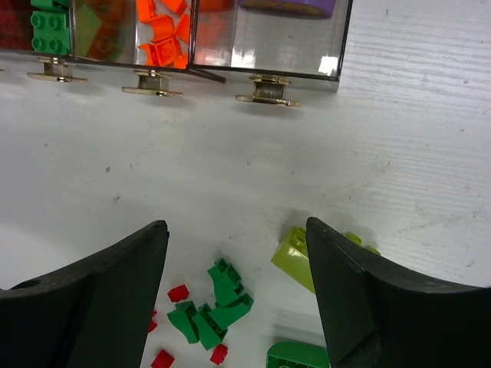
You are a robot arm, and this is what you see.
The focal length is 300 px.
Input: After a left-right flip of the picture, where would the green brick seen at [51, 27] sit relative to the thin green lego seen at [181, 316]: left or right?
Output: Right.
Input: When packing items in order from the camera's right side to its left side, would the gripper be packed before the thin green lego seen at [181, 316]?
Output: Yes.
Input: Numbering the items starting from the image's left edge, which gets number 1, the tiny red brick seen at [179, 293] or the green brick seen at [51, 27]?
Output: The green brick.
